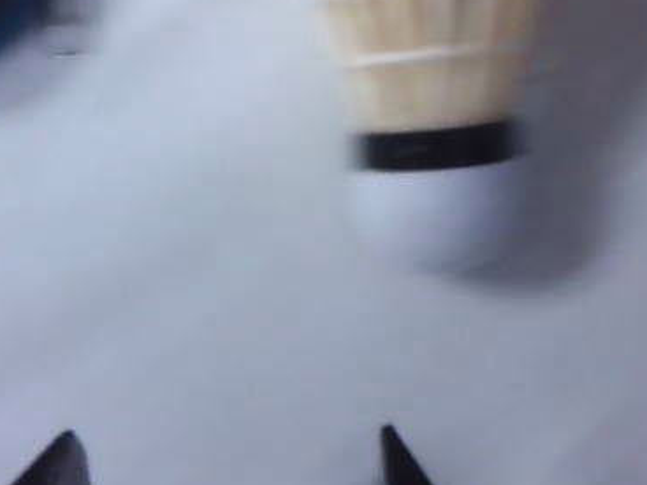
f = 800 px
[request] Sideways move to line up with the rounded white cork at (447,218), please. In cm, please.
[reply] 2.9 cm right
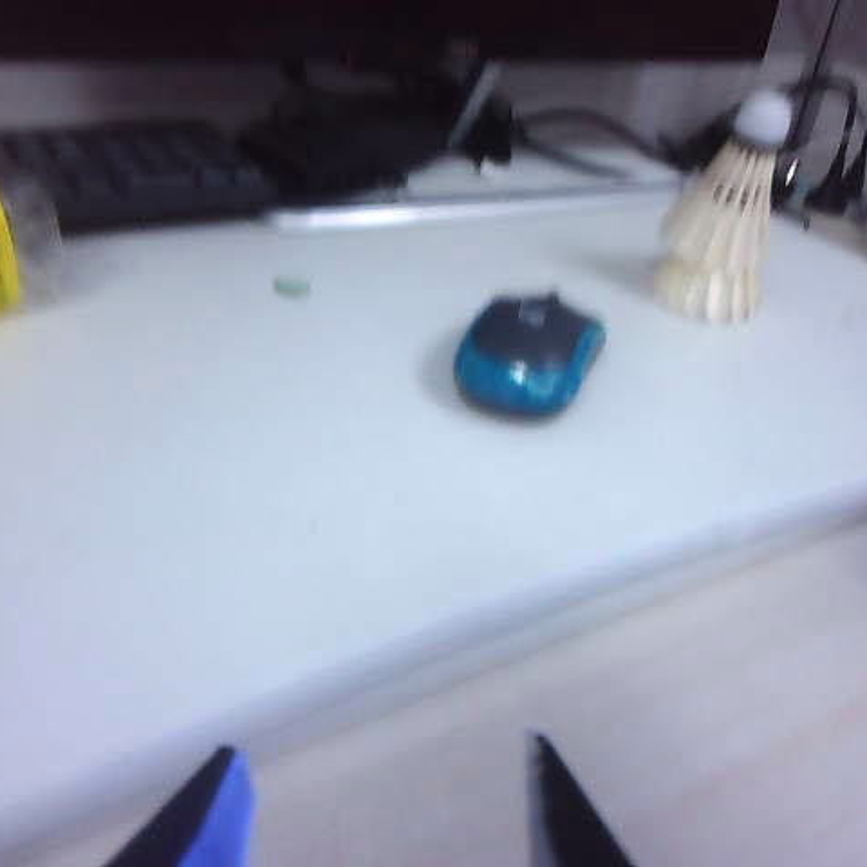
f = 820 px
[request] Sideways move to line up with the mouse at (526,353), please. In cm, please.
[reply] 3.1 cm right
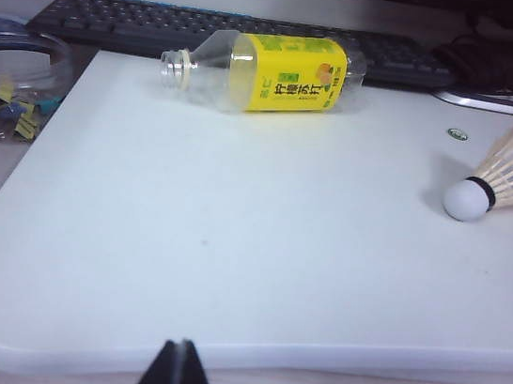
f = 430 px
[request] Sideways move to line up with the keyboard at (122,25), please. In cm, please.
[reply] 9.8 cm left
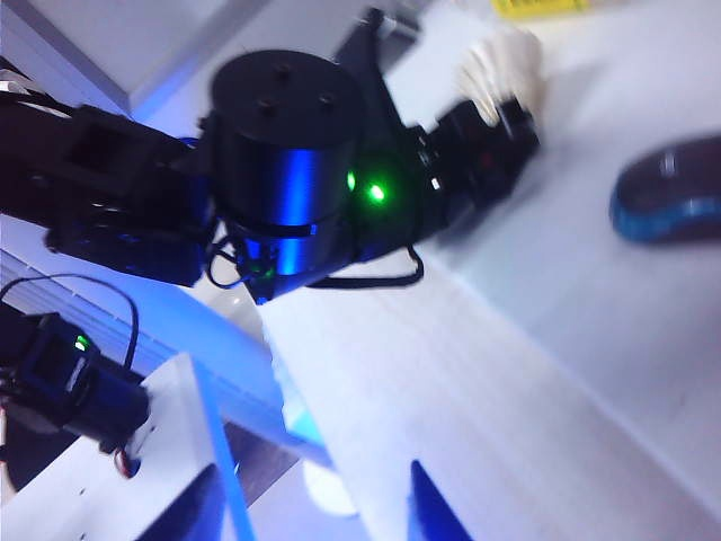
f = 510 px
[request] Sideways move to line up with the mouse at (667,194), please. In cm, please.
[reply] 14.5 cm right
